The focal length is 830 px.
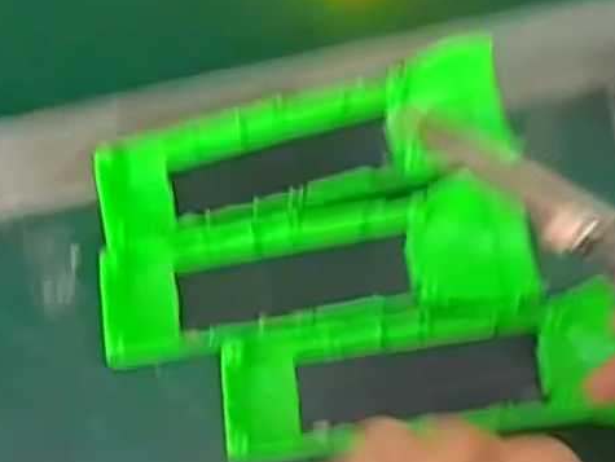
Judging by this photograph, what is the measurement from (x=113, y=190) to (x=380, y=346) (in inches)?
4.75

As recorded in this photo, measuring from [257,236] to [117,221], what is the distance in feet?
0.178

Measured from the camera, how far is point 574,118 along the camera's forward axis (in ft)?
1.120

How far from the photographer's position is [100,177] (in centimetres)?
33.2

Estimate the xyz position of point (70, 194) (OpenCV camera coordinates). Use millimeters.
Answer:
(-97, -14, 352)

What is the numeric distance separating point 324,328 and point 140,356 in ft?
0.233

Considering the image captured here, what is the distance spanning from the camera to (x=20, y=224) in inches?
13.75

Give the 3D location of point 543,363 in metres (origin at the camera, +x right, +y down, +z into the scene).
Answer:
(0.086, 0.048, 0.295)

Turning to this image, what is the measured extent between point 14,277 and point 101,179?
0.179 ft

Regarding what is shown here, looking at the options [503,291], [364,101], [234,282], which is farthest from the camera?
[234,282]

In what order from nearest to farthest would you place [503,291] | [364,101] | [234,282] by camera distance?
1. [503,291]
2. [364,101]
3. [234,282]

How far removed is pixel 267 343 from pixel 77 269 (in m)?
0.089

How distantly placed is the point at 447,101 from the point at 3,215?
18.6 cm

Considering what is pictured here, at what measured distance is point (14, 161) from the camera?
35.7 centimetres

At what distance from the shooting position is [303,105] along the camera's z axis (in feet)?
1.094

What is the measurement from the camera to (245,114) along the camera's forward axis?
0.335 m

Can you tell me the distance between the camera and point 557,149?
343mm

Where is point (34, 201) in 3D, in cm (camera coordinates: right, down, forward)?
(-11.1, -1.2, 35.1)

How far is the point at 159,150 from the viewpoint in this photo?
34.0 centimetres

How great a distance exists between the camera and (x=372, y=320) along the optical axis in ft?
0.985

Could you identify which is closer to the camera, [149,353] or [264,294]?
[149,353]

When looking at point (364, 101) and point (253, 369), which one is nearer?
point (253, 369)
